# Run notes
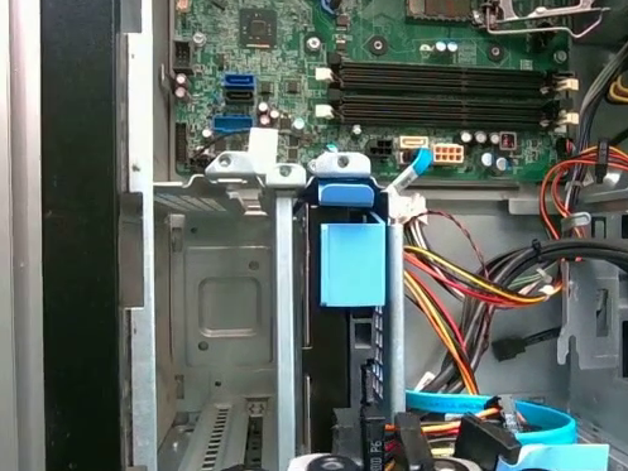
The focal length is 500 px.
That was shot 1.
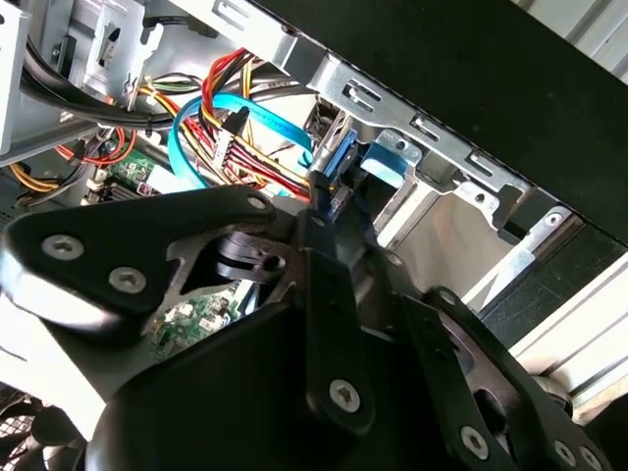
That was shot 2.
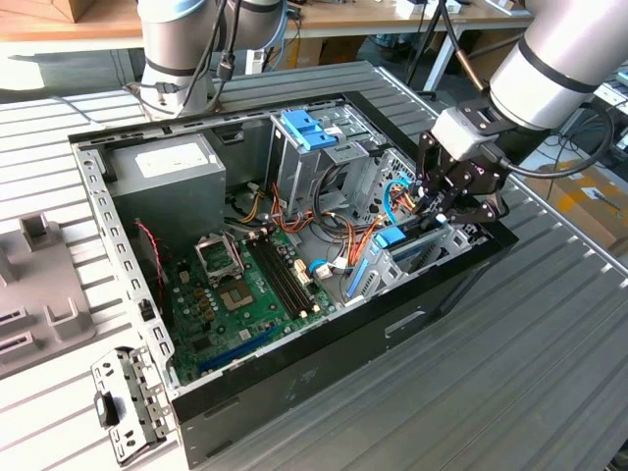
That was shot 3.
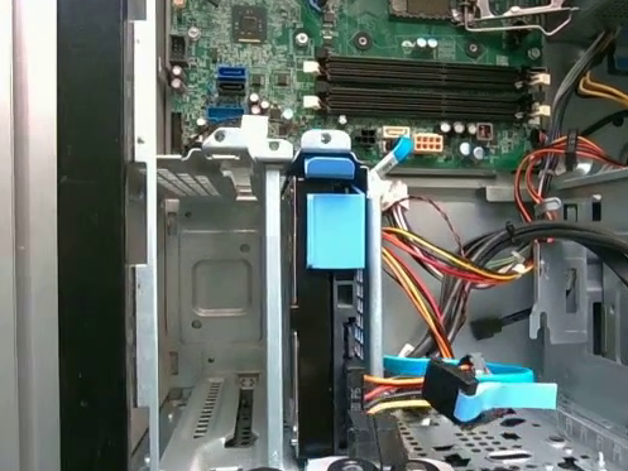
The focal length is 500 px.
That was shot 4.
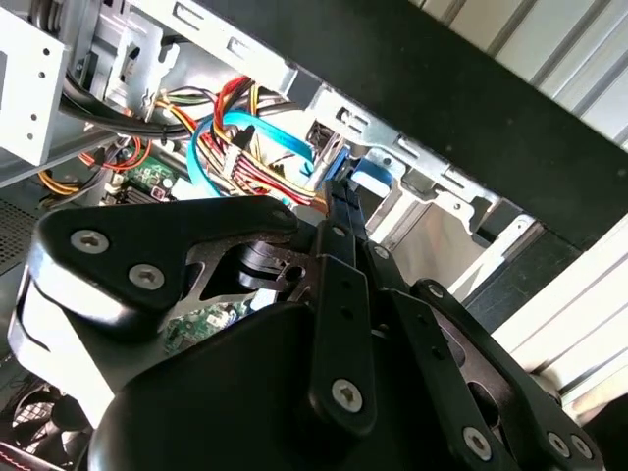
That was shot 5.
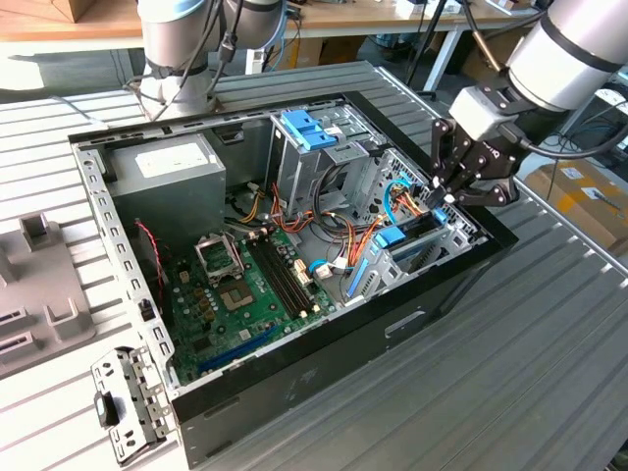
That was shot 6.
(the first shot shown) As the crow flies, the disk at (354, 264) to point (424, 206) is 16.9 centimeters.
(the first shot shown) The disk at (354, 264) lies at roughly 15.6 centimeters from the camera.
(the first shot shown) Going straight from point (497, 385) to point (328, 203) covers 23.0 centimeters.
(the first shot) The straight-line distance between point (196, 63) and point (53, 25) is 16.2 centimeters.
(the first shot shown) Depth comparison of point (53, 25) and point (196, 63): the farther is point (196, 63).
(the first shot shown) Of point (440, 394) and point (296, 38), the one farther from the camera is point (296, 38).
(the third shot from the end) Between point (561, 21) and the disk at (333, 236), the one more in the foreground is the disk at (333, 236).
